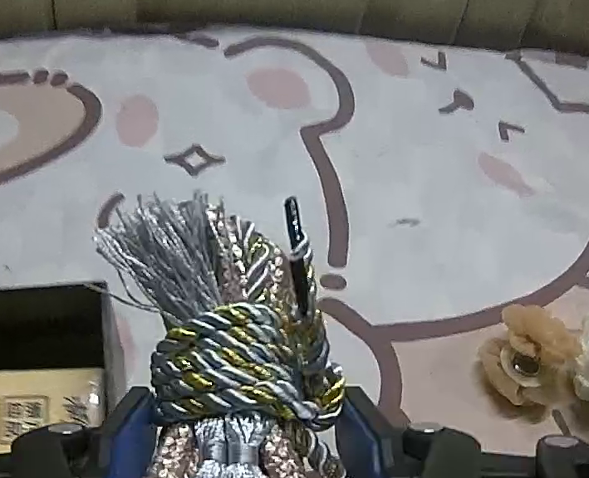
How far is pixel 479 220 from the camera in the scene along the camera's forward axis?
41.0cm

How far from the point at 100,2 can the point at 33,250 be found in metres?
0.22

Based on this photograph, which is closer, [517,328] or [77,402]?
[77,402]

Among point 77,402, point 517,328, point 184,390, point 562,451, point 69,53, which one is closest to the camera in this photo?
point 562,451

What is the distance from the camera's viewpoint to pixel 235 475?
0.12m

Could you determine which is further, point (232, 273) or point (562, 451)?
point (232, 273)

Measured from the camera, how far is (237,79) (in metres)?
0.44

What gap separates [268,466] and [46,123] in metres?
0.32

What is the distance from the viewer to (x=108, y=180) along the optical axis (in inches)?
13.95

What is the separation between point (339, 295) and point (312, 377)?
0.728ft

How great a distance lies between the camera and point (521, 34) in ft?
1.66

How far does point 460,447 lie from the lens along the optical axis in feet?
0.31

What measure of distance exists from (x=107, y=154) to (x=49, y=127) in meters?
0.05

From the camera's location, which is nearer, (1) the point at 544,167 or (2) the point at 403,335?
(2) the point at 403,335

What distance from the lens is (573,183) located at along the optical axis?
453 mm

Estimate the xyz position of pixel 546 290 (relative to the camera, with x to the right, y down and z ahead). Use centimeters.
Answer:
(16.7, 3.4, 38.5)

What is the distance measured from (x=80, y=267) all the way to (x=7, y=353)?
6.7 centimetres

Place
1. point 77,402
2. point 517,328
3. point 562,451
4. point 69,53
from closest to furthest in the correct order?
point 562,451 → point 77,402 → point 517,328 → point 69,53

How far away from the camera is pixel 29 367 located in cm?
26.6

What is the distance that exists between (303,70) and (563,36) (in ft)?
0.81

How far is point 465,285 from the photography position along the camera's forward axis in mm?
375

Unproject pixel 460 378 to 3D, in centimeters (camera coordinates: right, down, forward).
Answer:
(9.4, 7.7, 33.3)

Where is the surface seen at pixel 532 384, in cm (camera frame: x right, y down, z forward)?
(13.1, 7.9, 31.5)
